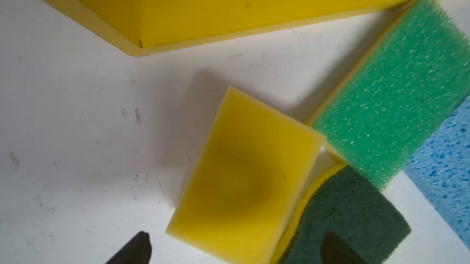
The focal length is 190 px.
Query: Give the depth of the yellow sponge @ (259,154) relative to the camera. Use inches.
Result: From the viewpoint of this photo, the yellow sponge @ (259,154) is 4.8 inches away.
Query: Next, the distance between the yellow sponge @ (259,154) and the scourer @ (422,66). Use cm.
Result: Measured in 3D, the distance from the yellow sponge @ (259,154) to the scourer @ (422,66) is 12.7 centimeters.
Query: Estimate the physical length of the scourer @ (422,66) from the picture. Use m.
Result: The maximum extent of the scourer @ (422,66) is roughly 0.114 meters.
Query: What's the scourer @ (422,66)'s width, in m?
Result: The scourer @ (422,66) is roughly 0.070 meters across.
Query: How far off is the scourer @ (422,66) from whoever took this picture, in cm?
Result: Relative to the camera, the scourer @ (422,66) sits at a depth of 13.2 centimeters.
